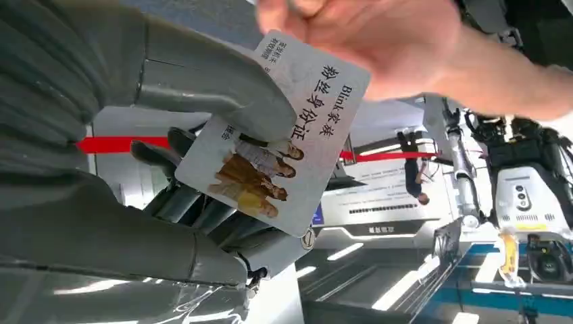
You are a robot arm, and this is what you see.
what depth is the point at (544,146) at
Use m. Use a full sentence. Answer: The depth of the point at (544,146) is 1.417 metres.
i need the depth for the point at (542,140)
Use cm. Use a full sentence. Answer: The point at (542,140) lies at roughly 142.1 centimetres from the camera.
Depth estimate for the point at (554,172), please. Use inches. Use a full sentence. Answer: The point at (554,172) is at a depth of 55.1 inches.
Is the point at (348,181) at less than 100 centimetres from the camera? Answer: nope
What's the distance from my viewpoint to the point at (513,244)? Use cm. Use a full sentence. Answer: The camera is separated from the point at (513,244) by 151.3 centimetres.
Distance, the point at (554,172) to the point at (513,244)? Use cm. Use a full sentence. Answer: The point at (554,172) and the point at (513,244) sit about 41.0 centimetres from each other.
